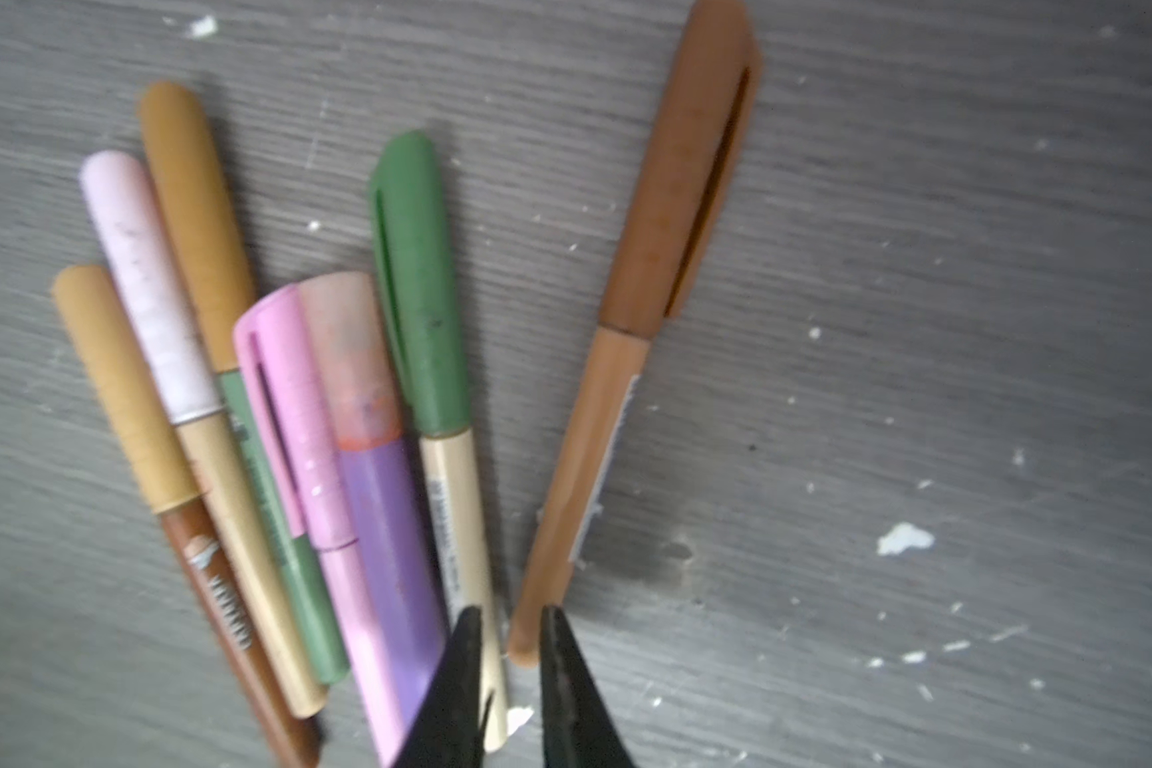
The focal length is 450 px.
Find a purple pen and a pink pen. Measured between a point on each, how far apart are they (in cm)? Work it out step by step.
Purple pen: pixel (340, 309), depth ≈ 9.7 cm
Pink pen: pixel (270, 334), depth ≈ 9.6 cm
Gap across the image ≈ 1.6 cm
Depth gap = 9.7 − 9.6 = 0.1 cm
Distance = √(gap across the image² + depth gap²) = √(1.6² + 0.1²) = 1.6 cm
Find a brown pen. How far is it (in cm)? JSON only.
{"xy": [704, 110], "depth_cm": 8.0}
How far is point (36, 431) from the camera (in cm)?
12.7
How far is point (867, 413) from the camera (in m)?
0.096
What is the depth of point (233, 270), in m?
0.099
